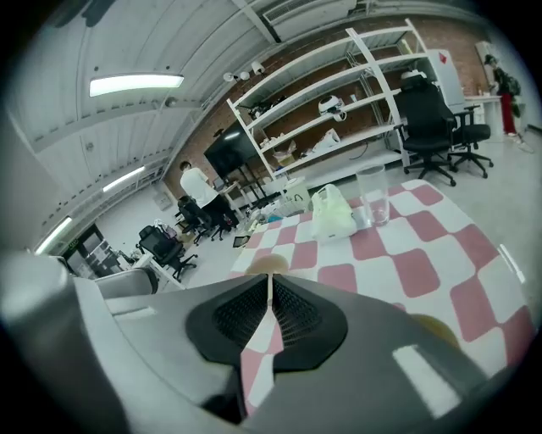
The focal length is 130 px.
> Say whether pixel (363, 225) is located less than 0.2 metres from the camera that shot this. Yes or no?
no
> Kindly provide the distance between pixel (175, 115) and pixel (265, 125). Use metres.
approx. 2.11 metres
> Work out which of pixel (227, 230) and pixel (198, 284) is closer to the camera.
pixel (198, 284)
